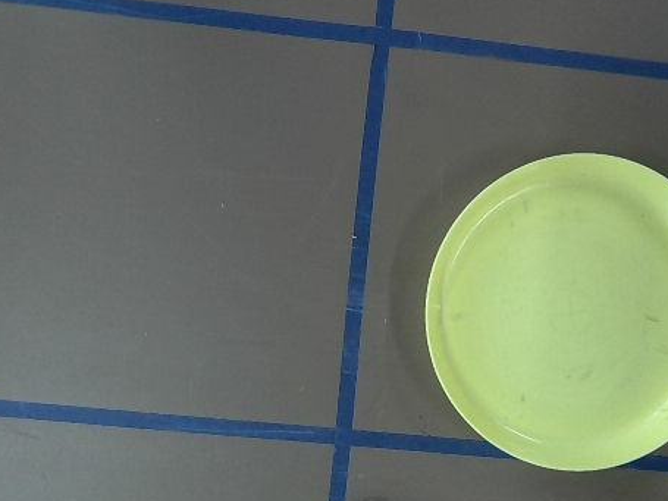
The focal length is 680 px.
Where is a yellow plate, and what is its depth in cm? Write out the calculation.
Pixel: (582, 304)
Edge pixels: (530, 461), (630, 162)
Apparent size = √((630 − 530)² + (461 − 162)²) = 315 px
Real size ≈ 18.3 cm
Depth = focal length × real size / apparent size = 680 × 18.3 / 315 = 39.5 cm
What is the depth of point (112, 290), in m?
0.394
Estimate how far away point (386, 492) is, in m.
0.411
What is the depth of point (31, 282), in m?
0.391
